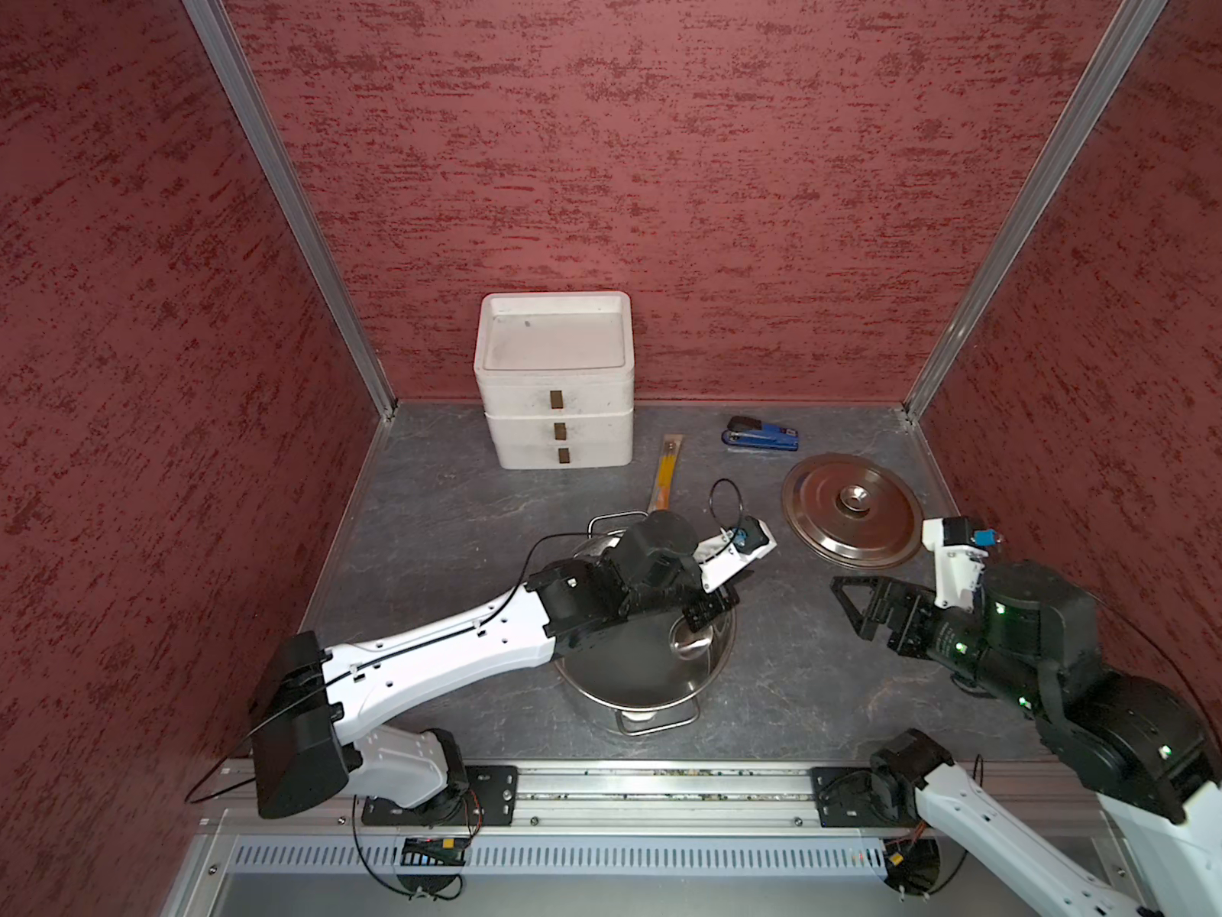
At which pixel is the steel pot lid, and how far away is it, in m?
(854, 511), 1.038 m
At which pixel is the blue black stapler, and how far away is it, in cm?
(751, 433), 114.9 cm
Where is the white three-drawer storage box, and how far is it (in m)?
(554, 372), 0.931 m
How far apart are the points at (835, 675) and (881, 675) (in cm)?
7.1
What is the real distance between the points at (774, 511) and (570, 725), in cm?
53.0
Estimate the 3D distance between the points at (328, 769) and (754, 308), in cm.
96.5
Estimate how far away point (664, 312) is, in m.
1.082
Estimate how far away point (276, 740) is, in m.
0.437
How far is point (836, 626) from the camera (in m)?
0.913
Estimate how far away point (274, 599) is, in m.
0.889
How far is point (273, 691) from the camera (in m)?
0.429
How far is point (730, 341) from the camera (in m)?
1.137
